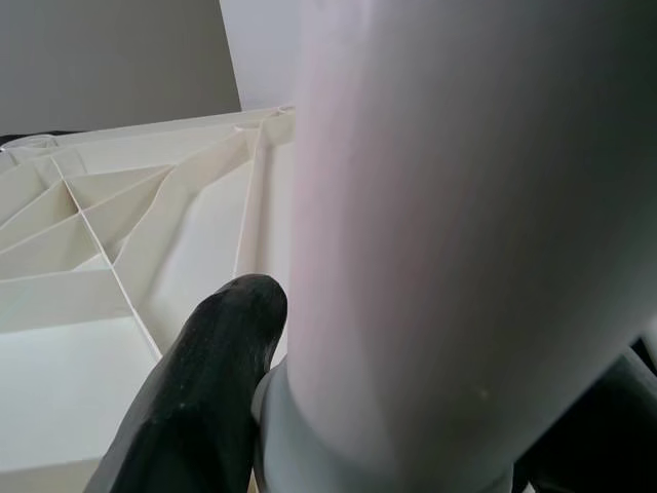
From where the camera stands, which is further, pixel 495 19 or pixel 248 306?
pixel 248 306

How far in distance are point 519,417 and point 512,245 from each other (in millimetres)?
31

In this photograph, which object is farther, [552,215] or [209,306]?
[209,306]

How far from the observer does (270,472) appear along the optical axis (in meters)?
0.064

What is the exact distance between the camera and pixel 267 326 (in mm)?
79

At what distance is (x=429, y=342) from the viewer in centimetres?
5.6

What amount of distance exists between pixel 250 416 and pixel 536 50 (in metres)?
0.062

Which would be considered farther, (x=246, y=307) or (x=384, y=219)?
(x=246, y=307)

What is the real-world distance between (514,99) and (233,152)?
40.1 cm

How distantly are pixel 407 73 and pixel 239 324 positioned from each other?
0.161 feet

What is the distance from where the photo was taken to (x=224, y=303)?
3.02 inches

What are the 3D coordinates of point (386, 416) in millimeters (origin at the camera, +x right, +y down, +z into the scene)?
(8, 26, 61)

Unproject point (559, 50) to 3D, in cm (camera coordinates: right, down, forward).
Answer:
(2.3, -2.0, 4.2)

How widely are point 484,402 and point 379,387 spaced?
1.6cm

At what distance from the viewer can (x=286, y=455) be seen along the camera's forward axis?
63 millimetres

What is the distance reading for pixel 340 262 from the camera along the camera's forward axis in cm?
6.2

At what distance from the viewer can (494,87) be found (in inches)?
1.73

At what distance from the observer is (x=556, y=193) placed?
47 millimetres

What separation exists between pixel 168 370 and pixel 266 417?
0.017 m

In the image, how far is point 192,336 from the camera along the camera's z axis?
0.067 meters

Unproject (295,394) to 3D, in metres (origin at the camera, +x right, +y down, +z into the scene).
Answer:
(-0.005, 0.023, 0.064)
